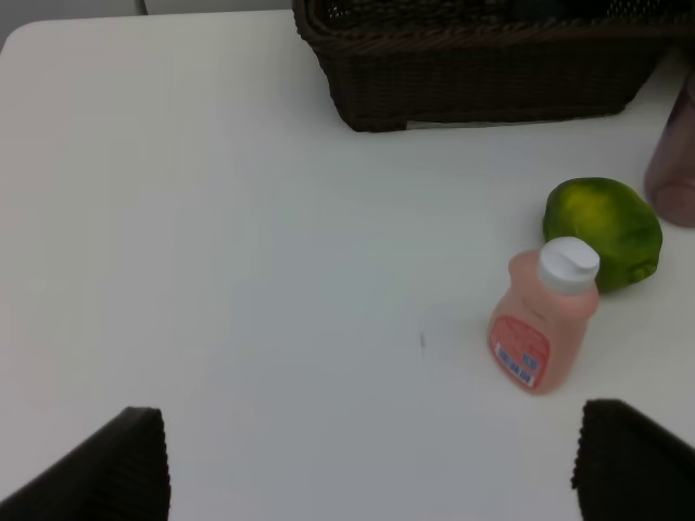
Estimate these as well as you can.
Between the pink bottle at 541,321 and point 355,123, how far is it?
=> Approximately 247 millimetres.
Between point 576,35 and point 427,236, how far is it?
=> Approximately 163 millimetres.
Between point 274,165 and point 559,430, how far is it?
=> Approximately 283 millimetres.
